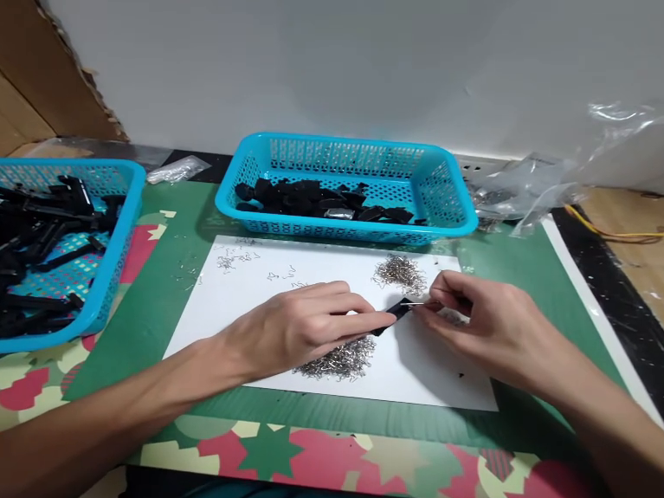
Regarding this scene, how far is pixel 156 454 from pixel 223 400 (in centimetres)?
6.3

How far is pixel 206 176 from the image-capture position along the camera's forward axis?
410 mm

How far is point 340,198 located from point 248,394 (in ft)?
0.88

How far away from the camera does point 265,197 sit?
0.31m

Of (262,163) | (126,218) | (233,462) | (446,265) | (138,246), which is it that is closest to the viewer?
(233,462)

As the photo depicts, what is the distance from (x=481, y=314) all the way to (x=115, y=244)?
31.6 centimetres

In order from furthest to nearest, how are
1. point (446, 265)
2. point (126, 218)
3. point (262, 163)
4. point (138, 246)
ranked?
point (262, 163)
point (446, 265)
point (138, 246)
point (126, 218)

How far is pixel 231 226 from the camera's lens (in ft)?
1.12

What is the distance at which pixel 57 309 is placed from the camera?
21.6 centimetres

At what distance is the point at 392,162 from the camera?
16.94 inches

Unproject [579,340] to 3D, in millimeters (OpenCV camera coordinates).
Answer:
(255, 128, 312)

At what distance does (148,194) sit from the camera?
1.188 ft

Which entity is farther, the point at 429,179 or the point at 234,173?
the point at 429,179

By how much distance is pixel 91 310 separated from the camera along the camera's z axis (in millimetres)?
186

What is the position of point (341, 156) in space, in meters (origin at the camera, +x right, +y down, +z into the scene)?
(0.011, -0.174, 0.418)

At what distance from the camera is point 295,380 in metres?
0.23

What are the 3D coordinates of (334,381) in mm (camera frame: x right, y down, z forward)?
(2, 155, 234)

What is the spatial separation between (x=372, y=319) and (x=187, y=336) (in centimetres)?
17.3

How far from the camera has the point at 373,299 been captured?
301 millimetres

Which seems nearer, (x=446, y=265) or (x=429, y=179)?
(x=446, y=265)

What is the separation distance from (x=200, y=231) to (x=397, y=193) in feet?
0.94

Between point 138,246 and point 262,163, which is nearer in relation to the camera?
point 138,246

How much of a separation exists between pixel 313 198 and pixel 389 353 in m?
0.22
